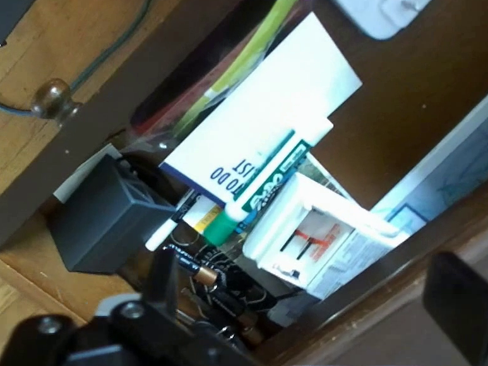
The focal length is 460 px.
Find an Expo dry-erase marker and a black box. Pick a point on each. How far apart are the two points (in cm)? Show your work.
Expo dry-erase marker: at (269, 182), depth ≈ 31.8 cm
Black box: at (105, 217), depth ≈ 30.7 cm
Gap in the image plane ≈ 11.3 cm
Depth gap = 31.8 − 30.7 = 1.1 cm
Distance = √(gap in the image plane² + depth gap²) = √(11.3² + 1.1²) = 11.4 cm
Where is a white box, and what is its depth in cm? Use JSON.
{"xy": [318, 233], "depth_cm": 32.2}
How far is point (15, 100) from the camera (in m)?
0.867
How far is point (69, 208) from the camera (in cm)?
32.9
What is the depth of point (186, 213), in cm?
33.9
